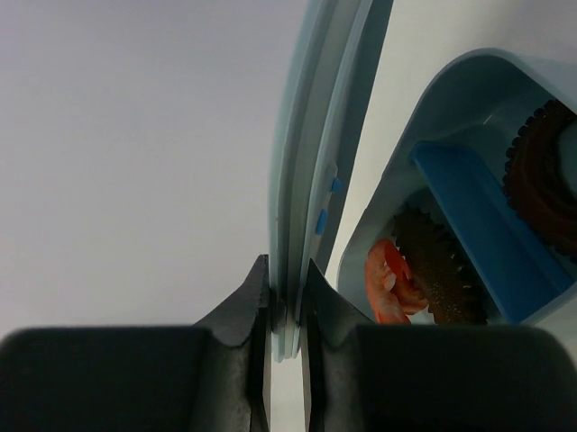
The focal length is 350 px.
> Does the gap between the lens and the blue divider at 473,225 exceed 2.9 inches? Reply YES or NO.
YES
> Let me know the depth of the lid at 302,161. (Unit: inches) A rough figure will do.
4 inches
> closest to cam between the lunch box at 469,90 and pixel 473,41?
The lunch box at 469,90
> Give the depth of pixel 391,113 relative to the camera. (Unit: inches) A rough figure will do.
10 inches
